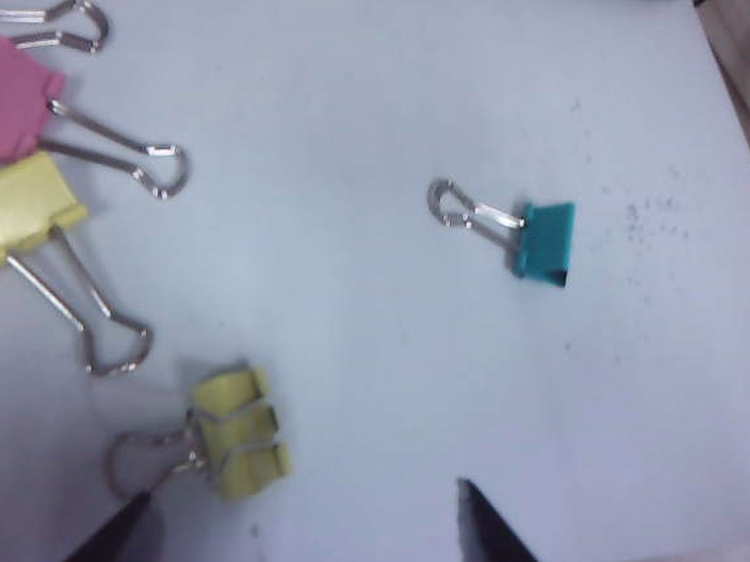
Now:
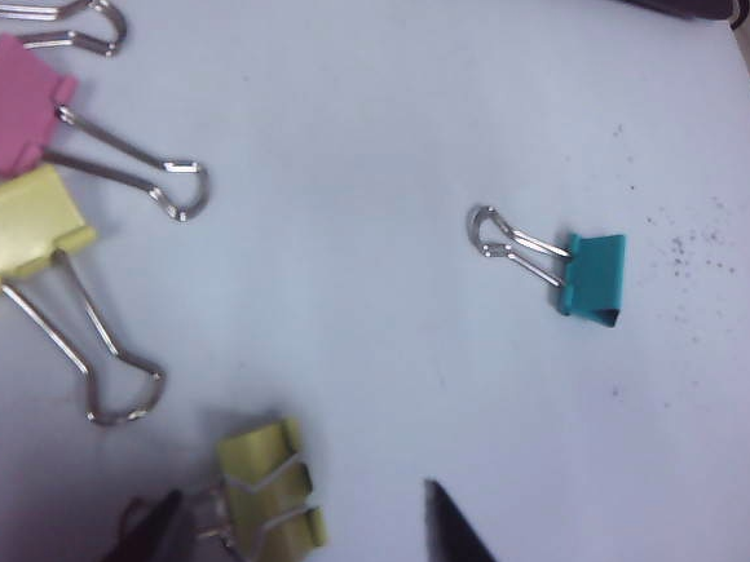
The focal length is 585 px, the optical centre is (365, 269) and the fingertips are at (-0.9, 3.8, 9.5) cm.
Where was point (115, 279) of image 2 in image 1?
[106, 250]
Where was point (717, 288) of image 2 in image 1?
[670, 251]
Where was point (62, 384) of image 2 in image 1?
[62, 341]
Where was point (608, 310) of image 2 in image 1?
[558, 272]
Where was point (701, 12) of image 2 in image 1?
out of view
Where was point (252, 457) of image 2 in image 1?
[223, 397]
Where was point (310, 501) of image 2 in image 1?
[277, 438]
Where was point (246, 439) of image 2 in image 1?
[218, 383]
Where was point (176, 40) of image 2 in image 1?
[154, 36]
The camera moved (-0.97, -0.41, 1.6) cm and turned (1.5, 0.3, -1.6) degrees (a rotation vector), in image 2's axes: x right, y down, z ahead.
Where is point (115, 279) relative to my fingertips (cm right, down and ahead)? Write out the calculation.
Match in image 1: (106, 250)
Lens distortion: small
Corrected for the turn = (106, 250) rotated by (-1.5, -0.3, 1.6) degrees = (103, 258)
Disparity in y = 258 − 279 = -21 px
Pixels from centre = 258 − 269 = -11 px
Depth = (focal length × move down − pixels from centre × move ahead) ÷ disparity = (585 × (-0.41) − (-11) × 1.6) ÷ (-21) = (-239.85 − (-17.6)) ÷ (-21) = -222.25 ÷ (-21) = 10.6 cm
Right of the camera = (x − centre x) × depth ÷ focal length = (115 − 365) × 10.6 ÷ 585 = -4.5 cm
Down from the camera = (y − centre y) × depth ÷ focal length = (279 − 269) × 10.6 ÷ 585 = 0.2 cm
From the fingertips = (right, down, depth) − fingertips = (-4.5, 0.2, 10.6) − (-0.9, 3.8, 9.5) = (-3.6, -3.6, 1.1) cm
Between the fingers? no
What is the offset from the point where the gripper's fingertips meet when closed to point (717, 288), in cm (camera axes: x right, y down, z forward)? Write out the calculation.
Match in image 1: (670, 251)
Lens distortion: small
Corrected for the turn = (670, 251) rotated by (-1.5, -0.3, 1.6) degrees = (666, 275)
Disparity in x = 666 − 717 = -51 px
Pixels from centre = 666 − 365 = 301 px
Depth = (focal length × move right − pixels from centre × move ahead) ÷ disparity = (585 × (-0.97) − 301 × 1.6) ÷ (-51) = (-567.45 − 481.6) ÷ (-51) = -1049.05 ÷ (-51) = 20.6 cm
Right of the camera = (x − centre x) × depth ÷ focal length = (717 − 365) × 20.6 ÷ 585 = 12.4 cm
Down from the camera = (y − centre y) × depth ÷ focal length = (288 − 269) × 20.6 ÷ 585 = 0.7 cm
From the fingertips = (right, down, depth) − fingertips = (12.4, 0.7, 20.6) − (-0.9, 3.8, 9.5) = (13.3, -3.1, 11.1) cm
Between the fingers? no
